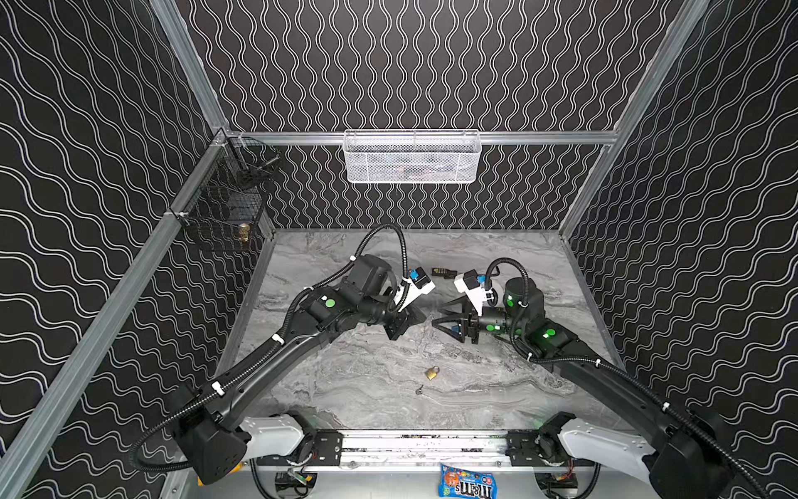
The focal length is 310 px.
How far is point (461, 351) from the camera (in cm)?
92.0
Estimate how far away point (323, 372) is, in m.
0.877
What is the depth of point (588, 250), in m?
1.125
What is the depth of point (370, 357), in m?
0.910
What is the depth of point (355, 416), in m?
0.810
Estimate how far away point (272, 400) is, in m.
0.832
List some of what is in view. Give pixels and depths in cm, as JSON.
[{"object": "brass padlock", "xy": [431, 373], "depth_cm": 86.4}, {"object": "black wire basket", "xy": [224, 204], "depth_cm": 95.1}, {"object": "brass item in basket", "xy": [243, 228], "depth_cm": 82.4}, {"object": "white mesh basket", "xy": [401, 156], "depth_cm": 129.1}]
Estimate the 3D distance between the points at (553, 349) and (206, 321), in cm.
88.2
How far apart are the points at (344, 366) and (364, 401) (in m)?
0.115
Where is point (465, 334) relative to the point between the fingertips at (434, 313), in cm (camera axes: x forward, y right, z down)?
-6.6, 5.9, 3.4
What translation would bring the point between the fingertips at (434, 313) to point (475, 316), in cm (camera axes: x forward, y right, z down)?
-7.7, 7.7, -0.6
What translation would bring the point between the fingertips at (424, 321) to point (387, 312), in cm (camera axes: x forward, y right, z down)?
-9.3, -7.9, -3.5
